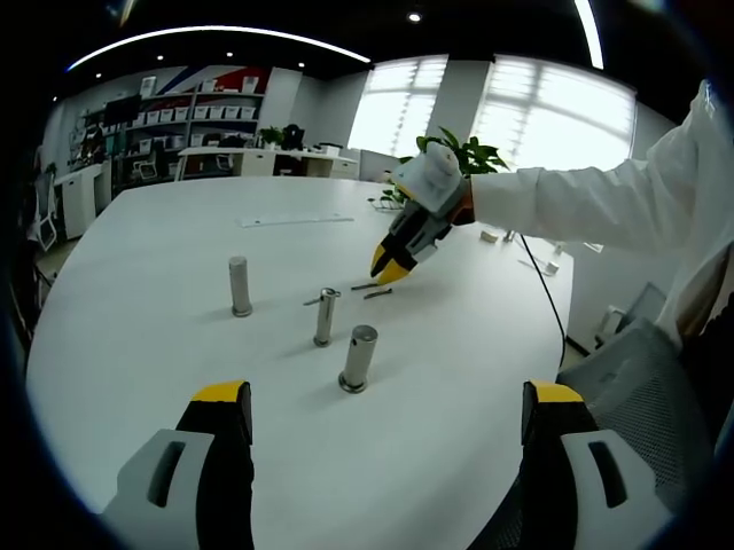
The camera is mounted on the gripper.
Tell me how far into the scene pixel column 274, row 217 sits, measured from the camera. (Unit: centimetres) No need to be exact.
51 cm.
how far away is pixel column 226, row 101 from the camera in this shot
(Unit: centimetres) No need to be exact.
323 cm.
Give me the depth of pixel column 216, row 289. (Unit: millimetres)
259 mm.
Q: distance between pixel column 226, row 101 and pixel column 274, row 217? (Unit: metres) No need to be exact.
5.38 m.
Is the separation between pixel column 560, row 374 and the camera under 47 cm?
Yes.
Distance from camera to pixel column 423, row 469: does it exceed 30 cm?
No.
